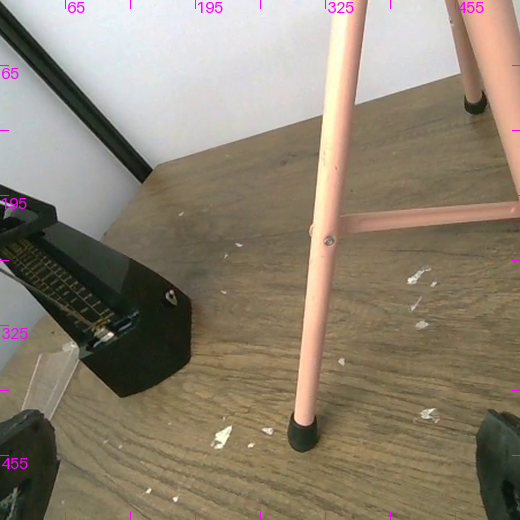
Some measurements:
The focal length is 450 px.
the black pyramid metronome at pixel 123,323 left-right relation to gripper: Left.
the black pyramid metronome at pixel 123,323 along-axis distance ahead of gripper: 11.6 in.
